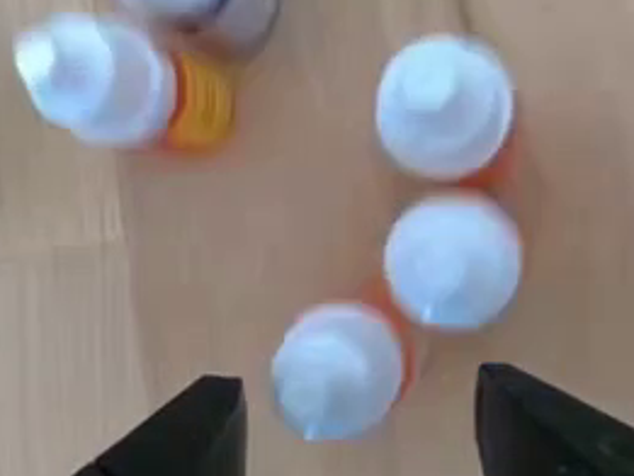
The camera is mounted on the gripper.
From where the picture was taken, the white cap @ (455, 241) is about 9.5 centimeters away.
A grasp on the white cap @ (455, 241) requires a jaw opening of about 1.7 centimeters.
